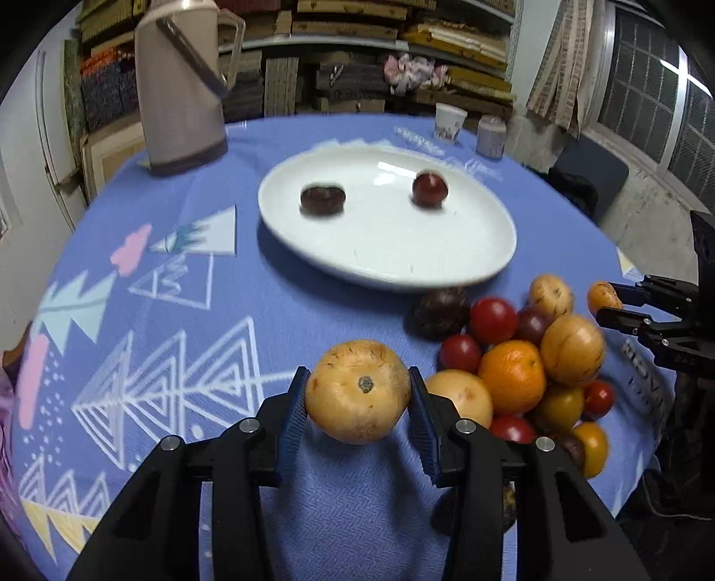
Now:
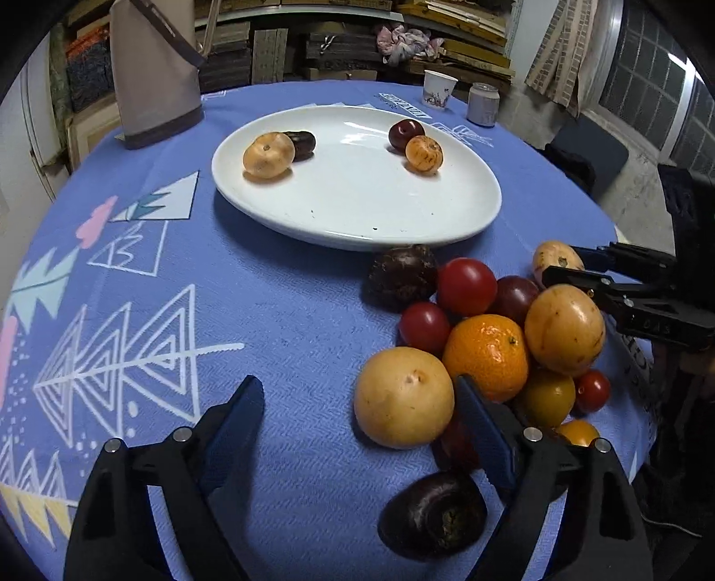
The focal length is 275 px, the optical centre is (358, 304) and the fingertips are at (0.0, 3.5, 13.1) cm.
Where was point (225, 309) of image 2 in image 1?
[284, 340]
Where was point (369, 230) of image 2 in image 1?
[406, 272]
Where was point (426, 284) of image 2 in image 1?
[461, 319]
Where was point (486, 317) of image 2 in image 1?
[510, 344]
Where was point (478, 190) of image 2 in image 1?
[497, 231]
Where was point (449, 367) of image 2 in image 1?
[486, 385]
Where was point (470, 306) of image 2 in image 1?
[497, 335]
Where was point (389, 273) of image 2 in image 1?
[432, 311]
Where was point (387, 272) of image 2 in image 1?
[430, 311]
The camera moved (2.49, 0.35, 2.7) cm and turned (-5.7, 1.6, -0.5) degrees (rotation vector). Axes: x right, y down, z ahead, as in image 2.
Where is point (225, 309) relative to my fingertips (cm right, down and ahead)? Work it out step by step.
Match in image 1: (284, 340)
Lens distortion: too large to triangulate
Depth by eye ≈ 14.8 cm
Right of the camera ≈ -7.8 cm
Down from the camera ≈ 0.3 cm
From the fingertips = (right, down, depth) - fingertips = (-7.8, 0.3, 14.8) - (0.0, 3.5, 13.1) = (-7.8, -3.2, 1.7) cm
Between the fingers? no
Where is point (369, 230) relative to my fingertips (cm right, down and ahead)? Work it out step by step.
Match in image 1: (406, 272)
Lens distortion: small
Without the rotation = (406, 272) rotated by (5.7, -1.6, 0.5) degrees = (399, 244)
Parallax in x = 399 - 369 = 30 px
Pixels from centre = 399 - 358 = 41 px
Depth = (focal length * move right - pixels from centre * move ahead) / parallax = (275 * 2.49 - 41 * 2.7) / 30 = (684.75 - 110.7) / 30 = 574.05 / 30 = 19.1 cm
Right of the camera = (x - centre x) * depth / focal length = (369 - 358) * 19.1 / 275 = 0.8 cm
Down from the camera = (y - centre y) * depth / focal length = (230 - 304) * 19.1 / 275 = -5.1 cm
From the fingertips = (right, down, depth) - fingertips = (0.8, -5.1, 19.1) - (0.0, 3.5, 13.1) = (0.8, -8.6, 6.0) cm
Between the fingers? no
